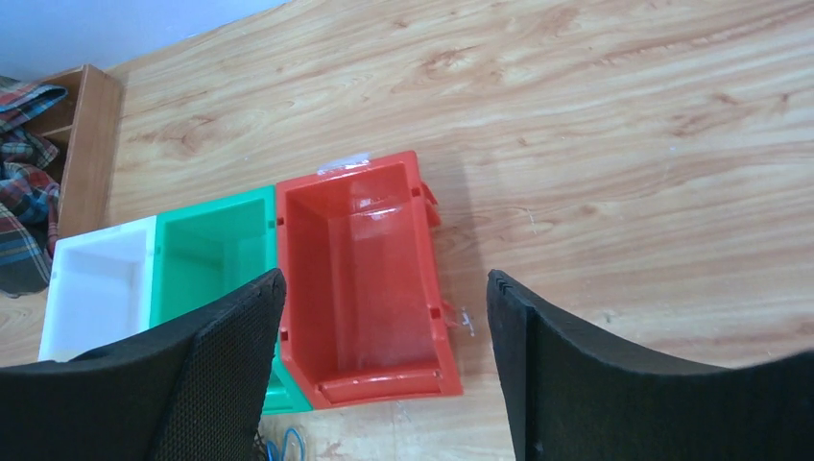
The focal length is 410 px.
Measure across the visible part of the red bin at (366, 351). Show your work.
Real span ≈ 18.0 cm
Edge pixels: (344, 169), (375, 401)
Apparent span = sqrt((375 - 344)^2 + (401 - 169)^2) = 234 px
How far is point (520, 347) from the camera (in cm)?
10.8
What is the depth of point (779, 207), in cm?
30.1
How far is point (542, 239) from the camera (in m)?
0.344
